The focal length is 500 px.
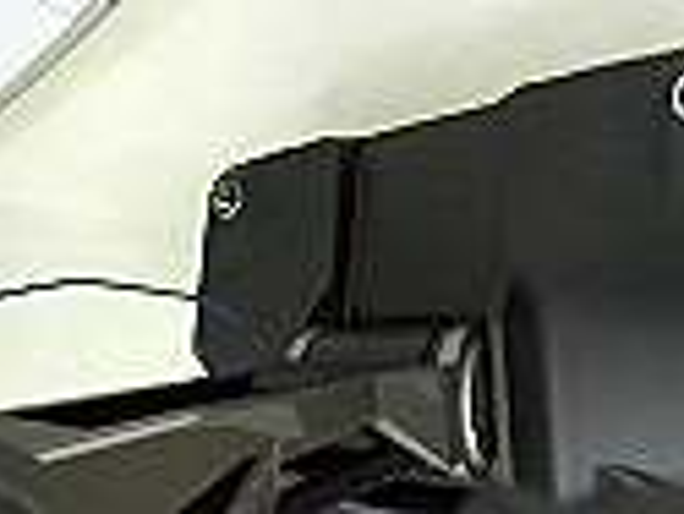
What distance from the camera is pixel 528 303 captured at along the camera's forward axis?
0.43 meters

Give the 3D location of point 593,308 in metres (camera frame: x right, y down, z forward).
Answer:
(0.210, 0.044, 0.406)

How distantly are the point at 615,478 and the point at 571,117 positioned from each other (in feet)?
1.22

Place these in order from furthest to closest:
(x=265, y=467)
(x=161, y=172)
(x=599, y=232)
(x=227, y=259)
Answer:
(x=161, y=172) > (x=227, y=259) > (x=599, y=232) > (x=265, y=467)

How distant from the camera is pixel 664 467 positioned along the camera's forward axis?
14.50 inches

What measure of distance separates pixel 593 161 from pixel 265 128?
72.8 cm

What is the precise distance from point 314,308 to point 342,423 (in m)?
0.28

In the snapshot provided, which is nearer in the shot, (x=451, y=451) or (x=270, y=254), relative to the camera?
(x=451, y=451)

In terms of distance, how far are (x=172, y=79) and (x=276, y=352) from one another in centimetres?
88.1

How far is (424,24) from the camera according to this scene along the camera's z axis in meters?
0.85

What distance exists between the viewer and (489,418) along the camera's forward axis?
0.40 metres

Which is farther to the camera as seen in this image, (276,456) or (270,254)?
(270,254)

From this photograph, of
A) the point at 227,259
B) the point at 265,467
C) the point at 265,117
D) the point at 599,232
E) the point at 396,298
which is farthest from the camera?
the point at 265,117

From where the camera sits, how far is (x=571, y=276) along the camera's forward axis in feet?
1.37

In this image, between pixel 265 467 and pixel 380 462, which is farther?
pixel 380 462

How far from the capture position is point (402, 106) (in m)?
0.86

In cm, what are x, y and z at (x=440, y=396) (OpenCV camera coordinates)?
(7.3, 10.3, 36.2)

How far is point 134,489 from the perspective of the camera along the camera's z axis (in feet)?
0.59

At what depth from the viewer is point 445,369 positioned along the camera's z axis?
0.37m

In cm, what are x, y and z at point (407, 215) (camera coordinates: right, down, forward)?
(7.6, -4.7, 56.9)

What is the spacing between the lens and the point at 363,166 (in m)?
0.62

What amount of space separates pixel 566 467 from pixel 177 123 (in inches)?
42.56

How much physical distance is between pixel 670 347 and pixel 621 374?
0.04 m
